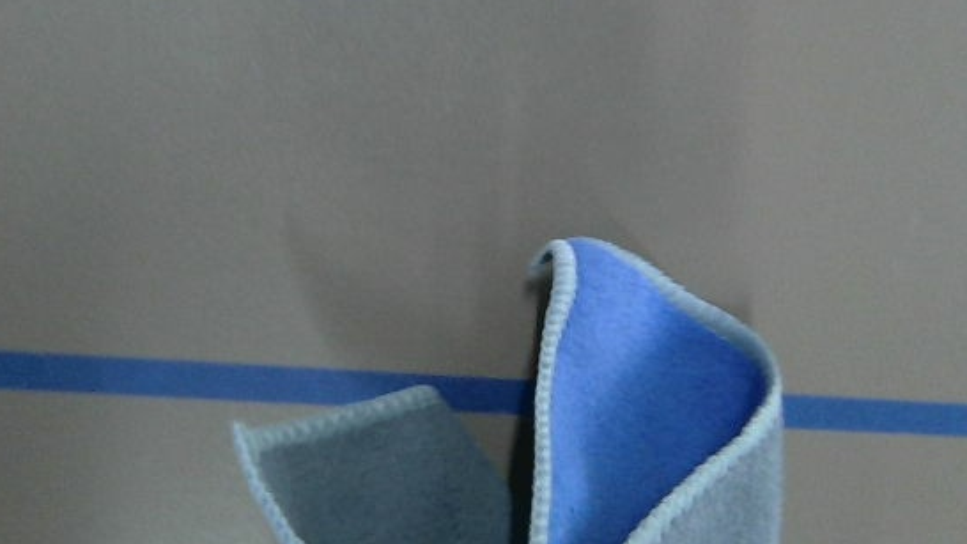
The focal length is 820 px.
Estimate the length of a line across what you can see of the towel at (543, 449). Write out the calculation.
Real size ≈ 14.1 cm
Opposite edges: (238, 449), (781, 449)
Size in pixels = 781 - 238 = 543 px
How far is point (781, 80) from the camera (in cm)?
23.1
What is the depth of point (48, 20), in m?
0.20
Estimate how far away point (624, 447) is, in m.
0.20
